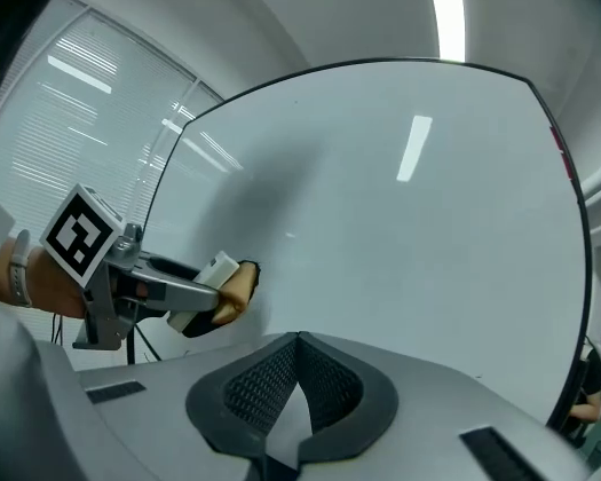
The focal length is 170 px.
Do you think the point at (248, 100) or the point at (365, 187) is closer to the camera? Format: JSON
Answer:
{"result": "point at (365, 187)"}
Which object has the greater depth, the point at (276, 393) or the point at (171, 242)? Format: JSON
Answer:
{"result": "point at (171, 242)"}
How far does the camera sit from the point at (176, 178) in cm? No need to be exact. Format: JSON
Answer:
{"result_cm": 51}
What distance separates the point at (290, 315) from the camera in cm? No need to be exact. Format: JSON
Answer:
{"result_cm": 23}
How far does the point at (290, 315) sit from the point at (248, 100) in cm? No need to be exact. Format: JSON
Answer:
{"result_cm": 56}
